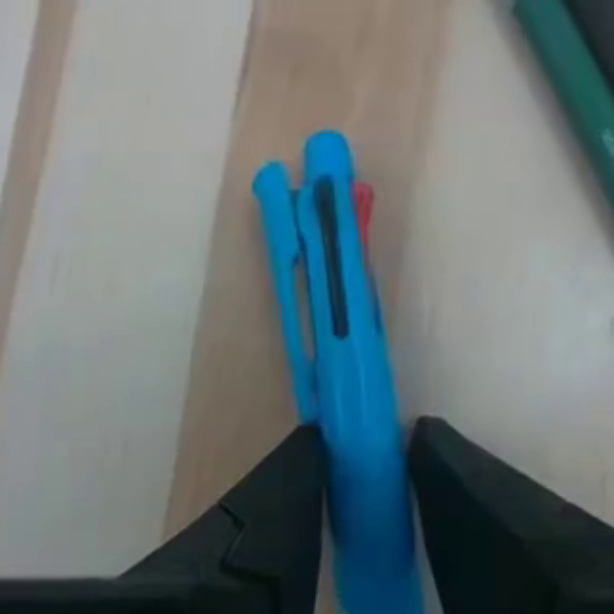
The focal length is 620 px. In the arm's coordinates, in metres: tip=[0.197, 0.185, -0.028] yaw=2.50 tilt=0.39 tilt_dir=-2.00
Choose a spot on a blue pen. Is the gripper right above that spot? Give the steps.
Blue pen: pixel (341, 326)
Spot straight below the gripper: (373, 451)
Gap right in the picture ≈ -0.005 m
Gap up in the picture ≈ 0.022 m
Picture right, in the arm's axes = (cos(yaw), sin(yaw)) = (cos(2.50), sin(2.50)) = (-0.801, 0.598)
Picture up, in the arm's axes = (-sin(yaw), cos(yaw)) = (-0.598, -0.801)
Move = gap right × picture right + gap up × picture up = -0.005 × (-0.801, 0.598) + 0.022 × (-0.598, -0.801) = (-0.009, -0.021) m
Target = tip + move = (0.197, 0.185) + (-0.009, -0.021) = (0.188, 0.164) m
Distance to move = √((-0.009)² + (-0.021)²) = 0.023 m
Lined up (within 0.02 m)? 0.023 ≥ 0.02, so no
